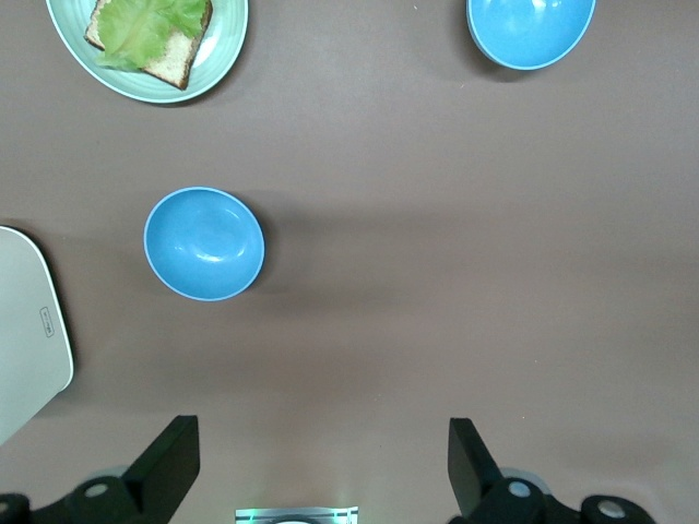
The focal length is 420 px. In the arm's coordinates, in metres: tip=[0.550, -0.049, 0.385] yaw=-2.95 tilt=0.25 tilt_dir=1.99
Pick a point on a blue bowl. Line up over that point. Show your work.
Blue bowl: pixel (202, 235)
Going straight down, the gripper lands at: (325, 213)
Offset right in the image ≈ -0.153 m
Offset up in the image ≈ -0.019 m
Image right, in the arm's axes = (cos(yaw), sin(yaw)) = (cos(-2.95), sin(-2.95)) = (-0.982, -0.190)
Image up, in the arm's axes = (-sin(yaw), cos(yaw)) = (0.190, -0.982)
Move = offset right × image right + offset up × image up = -0.153 × (-0.982, -0.190) + (-0.019) × (0.190, -0.982) = (0.147, 0.048) m
New position = tip + move = (0.550, -0.049) + (0.147, 0.048) = (0.697, -0.001) m
Length of the move = √(0.147² + 0.048²) = 0.155 m
Lined up before moving (within 0.02 m)? 0.155 ≥ 0.02, so no
